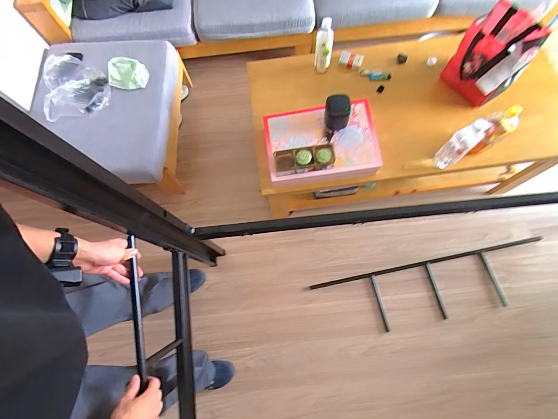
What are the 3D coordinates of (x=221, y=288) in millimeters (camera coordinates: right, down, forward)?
(-275, 373, 1394)

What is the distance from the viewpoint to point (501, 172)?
53.19 inches

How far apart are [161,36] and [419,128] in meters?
1.395

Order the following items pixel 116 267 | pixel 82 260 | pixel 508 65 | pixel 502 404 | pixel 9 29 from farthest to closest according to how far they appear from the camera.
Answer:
pixel 9 29 → pixel 502 404 → pixel 508 65 → pixel 116 267 → pixel 82 260

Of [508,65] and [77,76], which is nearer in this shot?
[508,65]

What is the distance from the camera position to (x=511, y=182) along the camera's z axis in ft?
4.448

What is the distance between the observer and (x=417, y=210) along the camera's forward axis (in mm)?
949

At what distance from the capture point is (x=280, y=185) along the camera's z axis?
3.361 ft

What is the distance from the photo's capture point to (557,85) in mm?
1268

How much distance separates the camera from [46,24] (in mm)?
1407

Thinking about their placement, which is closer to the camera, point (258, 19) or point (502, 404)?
point (502, 404)

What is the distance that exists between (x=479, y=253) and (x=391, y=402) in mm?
777

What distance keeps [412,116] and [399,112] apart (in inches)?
1.96

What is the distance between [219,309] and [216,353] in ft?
0.609

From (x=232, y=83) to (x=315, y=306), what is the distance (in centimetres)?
136.2

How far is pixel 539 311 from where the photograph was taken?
1306 mm

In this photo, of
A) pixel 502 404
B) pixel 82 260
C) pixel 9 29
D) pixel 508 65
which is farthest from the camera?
pixel 9 29

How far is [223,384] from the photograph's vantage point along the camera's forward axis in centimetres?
124.8

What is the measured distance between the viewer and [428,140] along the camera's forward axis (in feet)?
3.545

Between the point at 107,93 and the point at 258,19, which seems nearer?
the point at 107,93

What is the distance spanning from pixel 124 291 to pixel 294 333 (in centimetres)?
76.7

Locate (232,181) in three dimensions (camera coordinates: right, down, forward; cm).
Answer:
(-24.8, -15.1, 158.6)

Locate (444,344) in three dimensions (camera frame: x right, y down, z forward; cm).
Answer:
(71.3, 58.2, 126.7)
